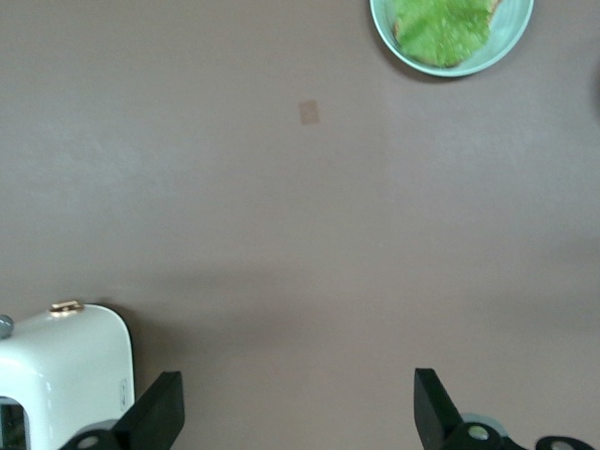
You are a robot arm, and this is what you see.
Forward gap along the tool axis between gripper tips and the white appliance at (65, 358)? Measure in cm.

26.7 centimeters or so.

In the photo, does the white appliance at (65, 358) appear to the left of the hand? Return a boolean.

True

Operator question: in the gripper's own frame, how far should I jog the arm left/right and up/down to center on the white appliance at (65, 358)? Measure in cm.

The gripper should go 28.5 centimeters left and 10.9 centimeters down.

